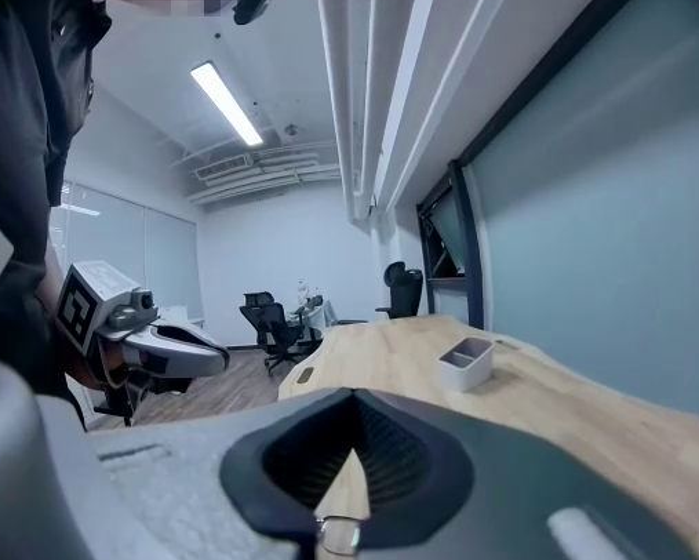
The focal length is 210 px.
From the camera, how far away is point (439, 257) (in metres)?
2.32

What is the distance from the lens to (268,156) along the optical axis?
305.4 cm

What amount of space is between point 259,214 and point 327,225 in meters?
1.25

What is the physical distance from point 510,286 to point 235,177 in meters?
3.88

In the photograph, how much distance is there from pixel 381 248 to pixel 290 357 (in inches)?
81.36

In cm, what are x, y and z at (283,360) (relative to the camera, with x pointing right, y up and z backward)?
(-95.8, -116.0, -280.5)

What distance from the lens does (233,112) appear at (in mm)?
1667

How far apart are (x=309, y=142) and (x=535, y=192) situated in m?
3.31

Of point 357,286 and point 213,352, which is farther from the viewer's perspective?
point 357,286

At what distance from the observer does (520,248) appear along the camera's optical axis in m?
0.95

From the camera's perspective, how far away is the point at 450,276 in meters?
2.29

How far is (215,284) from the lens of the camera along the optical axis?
3.39 metres

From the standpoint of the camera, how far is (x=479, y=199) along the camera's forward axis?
1269mm

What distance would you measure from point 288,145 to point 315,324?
9.599ft

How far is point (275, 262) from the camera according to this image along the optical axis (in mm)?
3430

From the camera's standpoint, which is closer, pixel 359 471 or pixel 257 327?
pixel 359 471

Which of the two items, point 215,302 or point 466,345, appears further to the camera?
point 215,302

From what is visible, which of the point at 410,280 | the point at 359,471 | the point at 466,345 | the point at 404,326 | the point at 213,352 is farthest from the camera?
the point at 410,280

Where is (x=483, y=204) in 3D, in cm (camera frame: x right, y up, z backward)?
(91.3, 52.1, -123.4)

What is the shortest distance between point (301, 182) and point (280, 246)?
115.1 centimetres

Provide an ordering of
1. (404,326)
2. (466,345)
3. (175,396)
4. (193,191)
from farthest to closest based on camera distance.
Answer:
(193,191), (175,396), (404,326), (466,345)

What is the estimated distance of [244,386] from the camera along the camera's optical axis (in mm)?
2101

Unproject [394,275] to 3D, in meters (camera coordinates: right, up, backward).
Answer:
(0.319, 0.035, -1.434)
